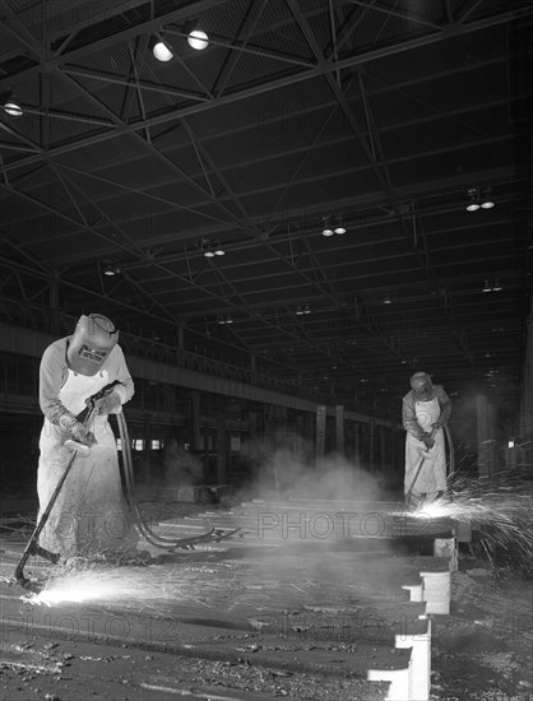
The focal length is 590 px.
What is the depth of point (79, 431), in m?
3.732
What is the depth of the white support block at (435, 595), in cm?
455.9
